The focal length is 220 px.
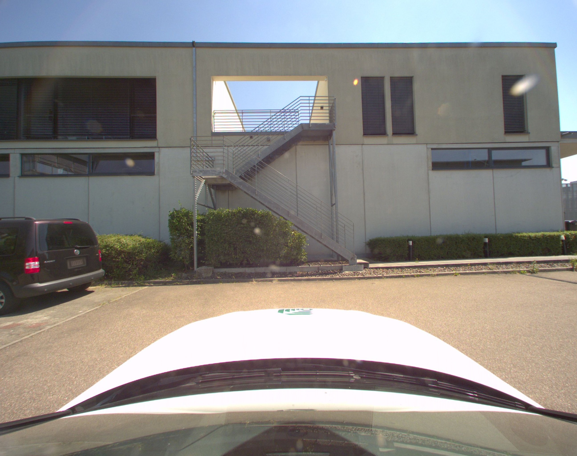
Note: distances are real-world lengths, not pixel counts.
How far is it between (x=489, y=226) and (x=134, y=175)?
15.4 meters

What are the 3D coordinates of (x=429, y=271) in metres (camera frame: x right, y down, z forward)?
(4.19, 1.36, 6.62)

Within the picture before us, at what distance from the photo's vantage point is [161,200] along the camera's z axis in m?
9.01

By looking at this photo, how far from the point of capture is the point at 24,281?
164 inches

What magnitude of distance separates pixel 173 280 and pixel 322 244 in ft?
16.1

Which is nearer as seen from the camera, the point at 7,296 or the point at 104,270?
the point at 7,296

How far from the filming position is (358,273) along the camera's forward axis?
656cm

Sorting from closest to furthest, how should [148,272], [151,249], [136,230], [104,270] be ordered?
[104,270] < [148,272] < [151,249] < [136,230]

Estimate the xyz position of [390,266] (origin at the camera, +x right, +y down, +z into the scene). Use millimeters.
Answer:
(3155, 1263, 6964)

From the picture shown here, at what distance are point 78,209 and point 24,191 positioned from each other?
225 cm

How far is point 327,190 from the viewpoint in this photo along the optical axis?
9.23 meters

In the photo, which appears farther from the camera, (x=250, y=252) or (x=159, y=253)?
(x=159, y=253)

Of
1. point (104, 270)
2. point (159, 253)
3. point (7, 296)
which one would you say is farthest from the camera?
point (159, 253)

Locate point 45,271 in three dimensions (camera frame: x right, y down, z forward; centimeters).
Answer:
(-501, 90, 437)

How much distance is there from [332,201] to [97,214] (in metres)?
9.72

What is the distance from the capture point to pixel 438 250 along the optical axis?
809 cm

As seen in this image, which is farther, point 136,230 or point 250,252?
point 136,230

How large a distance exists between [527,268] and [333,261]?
591 cm

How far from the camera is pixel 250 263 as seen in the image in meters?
7.60

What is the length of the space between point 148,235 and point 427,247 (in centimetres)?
1105

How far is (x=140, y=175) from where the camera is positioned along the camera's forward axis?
8944 millimetres

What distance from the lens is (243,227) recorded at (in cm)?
680

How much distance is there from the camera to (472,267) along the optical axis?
6.88 metres
